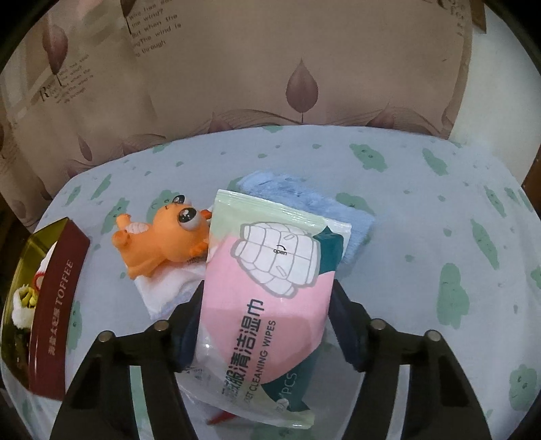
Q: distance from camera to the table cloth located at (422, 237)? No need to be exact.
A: Looks like 7 inches.
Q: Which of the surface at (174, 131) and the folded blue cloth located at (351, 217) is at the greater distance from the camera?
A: The surface at (174, 131) is further.
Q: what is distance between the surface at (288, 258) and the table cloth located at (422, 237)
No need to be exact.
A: Approximately 6 inches.
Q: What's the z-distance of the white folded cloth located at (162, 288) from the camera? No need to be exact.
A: About 5 inches.
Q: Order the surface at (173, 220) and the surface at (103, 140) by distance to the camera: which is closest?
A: The surface at (173, 220) is closest.
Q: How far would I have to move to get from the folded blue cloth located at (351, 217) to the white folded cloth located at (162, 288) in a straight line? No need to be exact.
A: Estimated: 6 inches.
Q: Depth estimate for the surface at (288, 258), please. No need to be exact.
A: It's 4 inches away.
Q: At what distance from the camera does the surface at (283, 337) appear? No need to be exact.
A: It's about 3 inches away.
